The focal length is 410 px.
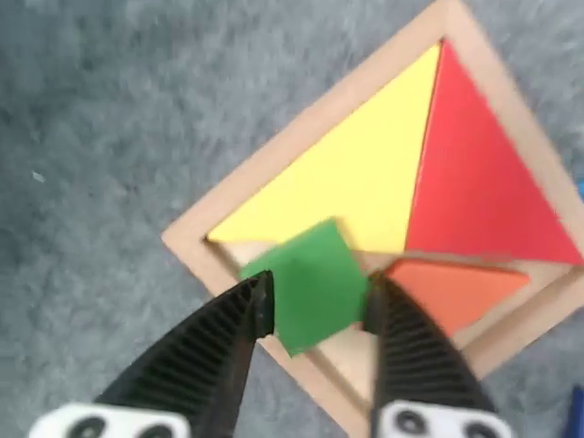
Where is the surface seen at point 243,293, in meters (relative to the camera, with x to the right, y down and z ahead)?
(-0.016, 0.021, 0.115)

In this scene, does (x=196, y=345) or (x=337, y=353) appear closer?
(x=196, y=345)

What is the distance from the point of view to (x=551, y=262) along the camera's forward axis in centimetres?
14.8

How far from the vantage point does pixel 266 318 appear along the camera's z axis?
116 mm

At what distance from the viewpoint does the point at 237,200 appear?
0.443 feet

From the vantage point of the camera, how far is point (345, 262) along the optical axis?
13.7 cm

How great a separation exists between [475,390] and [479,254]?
72 mm

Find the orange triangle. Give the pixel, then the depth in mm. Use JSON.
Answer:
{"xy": [456, 287], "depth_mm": 147}

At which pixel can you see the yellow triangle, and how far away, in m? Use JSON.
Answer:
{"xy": [365, 174], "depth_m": 0.136}

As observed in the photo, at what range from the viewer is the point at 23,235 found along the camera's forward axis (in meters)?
0.142

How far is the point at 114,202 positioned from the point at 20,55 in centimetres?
5.2

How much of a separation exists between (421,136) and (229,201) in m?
0.066

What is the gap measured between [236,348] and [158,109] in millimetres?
82

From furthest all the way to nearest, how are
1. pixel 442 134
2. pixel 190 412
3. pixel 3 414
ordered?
1. pixel 3 414
2. pixel 442 134
3. pixel 190 412

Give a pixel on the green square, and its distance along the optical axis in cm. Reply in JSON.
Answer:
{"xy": [310, 284], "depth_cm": 13.8}

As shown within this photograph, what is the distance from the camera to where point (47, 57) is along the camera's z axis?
127 mm

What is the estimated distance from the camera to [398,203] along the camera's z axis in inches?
5.46

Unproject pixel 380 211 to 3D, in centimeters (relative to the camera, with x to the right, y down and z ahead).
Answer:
(2.7, -0.3, 13.9)

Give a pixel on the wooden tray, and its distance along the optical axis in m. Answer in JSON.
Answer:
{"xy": [301, 140], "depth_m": 0.132}

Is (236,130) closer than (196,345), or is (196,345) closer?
(196,345)

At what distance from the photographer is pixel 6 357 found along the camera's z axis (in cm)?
15.2

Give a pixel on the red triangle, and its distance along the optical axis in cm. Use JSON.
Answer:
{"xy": [479, 182], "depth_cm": 13.8}
